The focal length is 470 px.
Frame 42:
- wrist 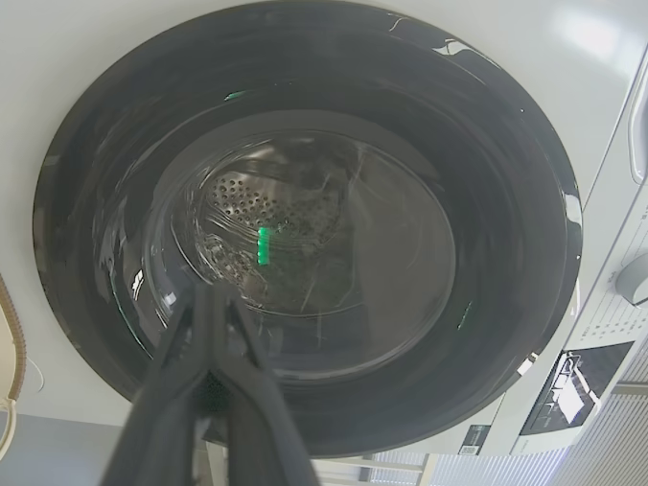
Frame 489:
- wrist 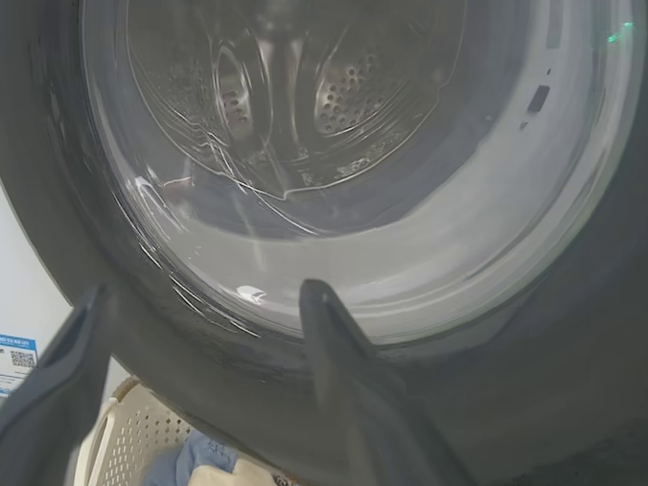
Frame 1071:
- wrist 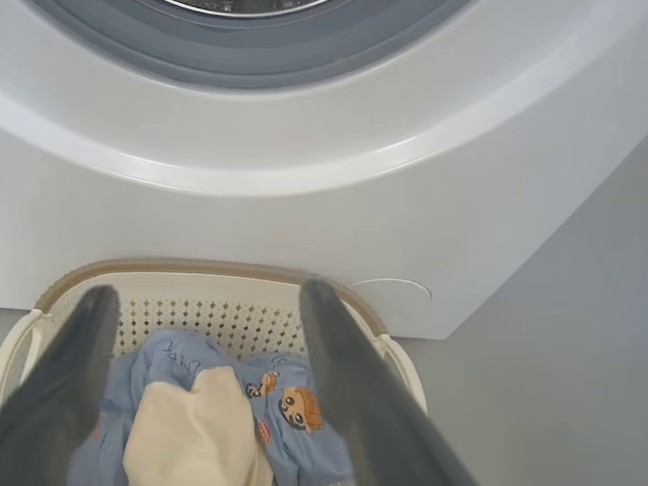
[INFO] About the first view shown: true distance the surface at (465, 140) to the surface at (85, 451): 1.049 meters
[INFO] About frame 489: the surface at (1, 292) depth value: 0.406 meters
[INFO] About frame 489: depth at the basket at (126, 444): 0.453 meters
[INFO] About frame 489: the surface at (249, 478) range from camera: 0.437 meters
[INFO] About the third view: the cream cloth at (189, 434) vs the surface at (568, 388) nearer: The cream cloth at (189, 434)
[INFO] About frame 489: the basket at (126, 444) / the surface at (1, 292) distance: 0.196 meters
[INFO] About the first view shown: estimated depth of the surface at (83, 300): 0.416 meters
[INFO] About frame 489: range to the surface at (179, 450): 0.491 meters
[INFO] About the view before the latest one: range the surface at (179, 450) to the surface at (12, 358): 0.207 meters
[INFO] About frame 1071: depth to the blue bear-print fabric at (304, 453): 0.392 meters
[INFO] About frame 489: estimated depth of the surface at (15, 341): 0.446 meters
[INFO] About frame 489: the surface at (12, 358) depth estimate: 0.463 meters
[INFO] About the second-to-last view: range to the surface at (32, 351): 0.456 meters
